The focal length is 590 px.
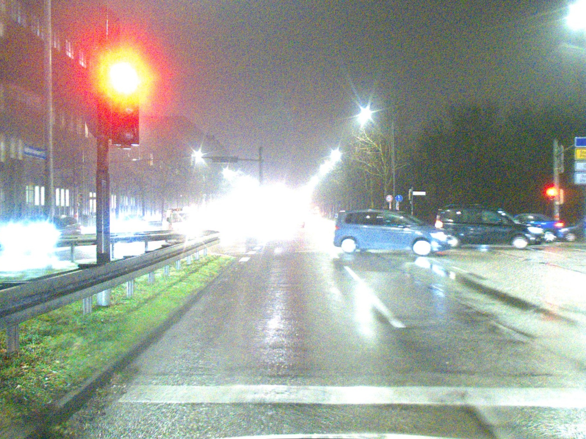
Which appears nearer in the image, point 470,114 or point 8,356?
point 8,356

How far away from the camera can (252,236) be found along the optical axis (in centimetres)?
4223

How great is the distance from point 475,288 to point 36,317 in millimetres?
9670

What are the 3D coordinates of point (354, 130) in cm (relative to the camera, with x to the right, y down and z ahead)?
(606, -840, 5797)

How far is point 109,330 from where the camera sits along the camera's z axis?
6727mm

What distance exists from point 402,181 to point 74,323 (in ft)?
155

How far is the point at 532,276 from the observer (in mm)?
14685

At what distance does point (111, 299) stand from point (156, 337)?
6.07 ft

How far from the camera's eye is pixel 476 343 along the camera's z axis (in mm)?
7172

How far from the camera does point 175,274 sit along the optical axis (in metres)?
12.5

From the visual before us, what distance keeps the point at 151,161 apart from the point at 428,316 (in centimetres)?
3882

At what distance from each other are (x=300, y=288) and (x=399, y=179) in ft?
135

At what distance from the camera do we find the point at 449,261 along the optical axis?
1914cm

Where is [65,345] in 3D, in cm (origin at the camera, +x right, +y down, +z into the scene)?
(-222, 117, 585)

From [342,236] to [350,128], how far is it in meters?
37.0

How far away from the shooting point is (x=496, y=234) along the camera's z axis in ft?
80.0

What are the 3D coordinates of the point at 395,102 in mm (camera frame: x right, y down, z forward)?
(9710, -10556, 55532)

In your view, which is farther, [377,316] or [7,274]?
[7,274]

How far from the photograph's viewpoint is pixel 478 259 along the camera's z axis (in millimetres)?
19130

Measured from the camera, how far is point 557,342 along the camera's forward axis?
7316 millimetres

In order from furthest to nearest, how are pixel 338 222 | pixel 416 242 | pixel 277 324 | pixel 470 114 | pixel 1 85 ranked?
1. pixel 470 114
2. pixel 1 85
3. pixel 338 222
4. pixel 416 242
5. pixel 277 324

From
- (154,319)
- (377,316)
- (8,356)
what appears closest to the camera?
(8,356)

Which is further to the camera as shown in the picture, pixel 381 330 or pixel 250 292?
pixel 250 292
